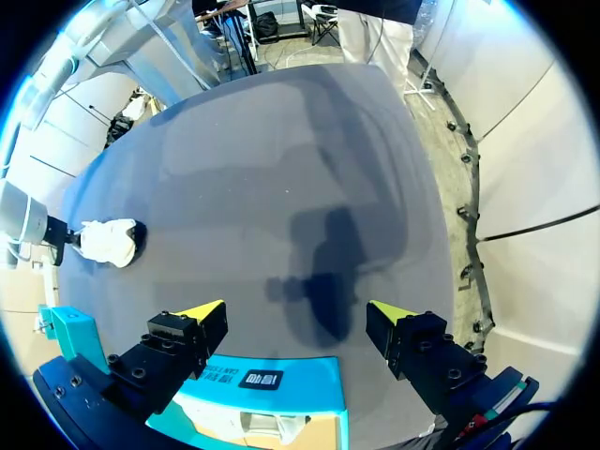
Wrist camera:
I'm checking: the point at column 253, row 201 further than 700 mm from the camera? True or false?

False

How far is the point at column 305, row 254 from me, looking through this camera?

313 mm

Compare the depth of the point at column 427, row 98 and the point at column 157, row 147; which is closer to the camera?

The point at column 157, row 147

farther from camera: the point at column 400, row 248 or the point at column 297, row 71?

The point at column 297, row 71

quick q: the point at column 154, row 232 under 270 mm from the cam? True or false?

False

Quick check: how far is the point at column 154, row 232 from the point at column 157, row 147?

236 mm

